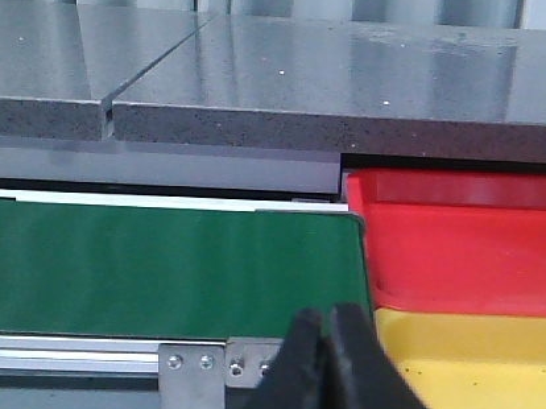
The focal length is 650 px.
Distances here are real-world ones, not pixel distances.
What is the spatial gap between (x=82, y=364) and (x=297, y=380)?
0.275 metres

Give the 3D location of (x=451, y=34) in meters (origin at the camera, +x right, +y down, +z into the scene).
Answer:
(0.298, -0.283, 1.059)

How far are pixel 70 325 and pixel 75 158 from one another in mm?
344

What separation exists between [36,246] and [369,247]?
10.49 inches

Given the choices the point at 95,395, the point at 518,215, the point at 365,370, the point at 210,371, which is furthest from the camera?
the point at 518,215

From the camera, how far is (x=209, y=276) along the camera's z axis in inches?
15.23

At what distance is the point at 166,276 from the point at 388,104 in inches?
13.27

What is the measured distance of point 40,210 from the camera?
0.462 metres

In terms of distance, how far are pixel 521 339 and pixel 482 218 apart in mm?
217

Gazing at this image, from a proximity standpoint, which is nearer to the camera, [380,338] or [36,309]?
[36,309]

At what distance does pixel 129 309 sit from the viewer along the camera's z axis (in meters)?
0.354

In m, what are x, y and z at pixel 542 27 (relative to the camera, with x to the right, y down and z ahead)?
(0.493, -0.324, 1.149)

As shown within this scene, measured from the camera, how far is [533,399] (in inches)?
15.23

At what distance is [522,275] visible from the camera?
1.702 feet

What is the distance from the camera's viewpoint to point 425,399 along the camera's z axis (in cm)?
38.8

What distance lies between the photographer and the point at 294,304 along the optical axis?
360mm

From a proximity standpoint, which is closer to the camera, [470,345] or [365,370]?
[365,370]

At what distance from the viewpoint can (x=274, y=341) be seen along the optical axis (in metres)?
0.328

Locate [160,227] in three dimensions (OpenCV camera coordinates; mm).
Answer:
(-75, 15, 442)

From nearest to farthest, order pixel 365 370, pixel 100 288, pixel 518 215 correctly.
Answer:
1. pixel 365 370
2. pixel 100 288
3. pixel 518 215

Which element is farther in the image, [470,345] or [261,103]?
[261,103]

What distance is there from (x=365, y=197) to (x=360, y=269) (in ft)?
0.812

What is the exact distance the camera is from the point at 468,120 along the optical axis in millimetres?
596
